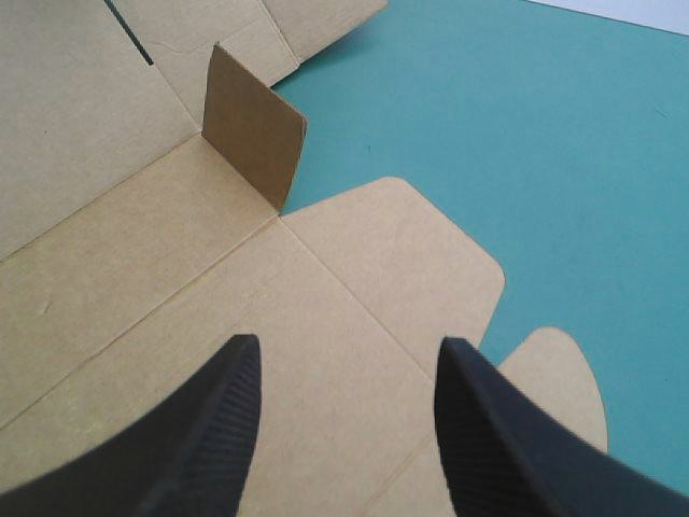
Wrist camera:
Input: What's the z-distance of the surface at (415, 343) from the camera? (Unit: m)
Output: Looking through the camera, the surface at (415, 343) is about 0.371 meters away.
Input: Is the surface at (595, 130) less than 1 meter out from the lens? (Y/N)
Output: Y
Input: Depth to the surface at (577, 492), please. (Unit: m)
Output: In camera coordinates, the surface at (577, 492) has a depth of 0.065 meters.
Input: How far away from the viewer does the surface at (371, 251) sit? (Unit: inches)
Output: The camera sees the surface at (371, 251) at a depth of 15.7 inches.
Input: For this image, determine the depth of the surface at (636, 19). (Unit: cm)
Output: The z-distance from the camera to the surface at (636, 19) is 53.8 centimeters.
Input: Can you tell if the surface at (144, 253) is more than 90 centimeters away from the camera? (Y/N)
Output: N
